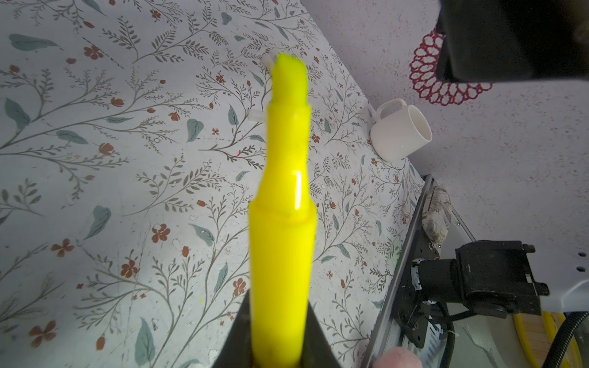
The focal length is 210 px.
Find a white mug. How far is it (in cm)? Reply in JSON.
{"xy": [399, 132], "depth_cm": 42.1}
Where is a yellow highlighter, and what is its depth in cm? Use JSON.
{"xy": [283, 215], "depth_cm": 4.7}
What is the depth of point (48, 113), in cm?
18.5
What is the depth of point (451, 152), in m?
0.535
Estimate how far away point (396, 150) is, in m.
0.442
